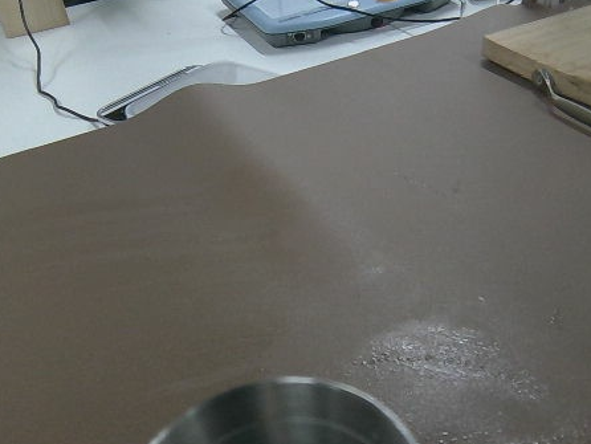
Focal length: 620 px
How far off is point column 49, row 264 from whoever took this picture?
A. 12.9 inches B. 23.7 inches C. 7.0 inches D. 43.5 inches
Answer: A
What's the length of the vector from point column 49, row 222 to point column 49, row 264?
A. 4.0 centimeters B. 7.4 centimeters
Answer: A
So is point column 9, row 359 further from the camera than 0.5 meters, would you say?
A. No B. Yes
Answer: A
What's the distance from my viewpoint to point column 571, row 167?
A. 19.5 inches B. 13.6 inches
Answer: B
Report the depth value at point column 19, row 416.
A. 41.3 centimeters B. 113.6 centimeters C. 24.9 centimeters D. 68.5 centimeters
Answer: C
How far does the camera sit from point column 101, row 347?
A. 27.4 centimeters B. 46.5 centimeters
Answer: A
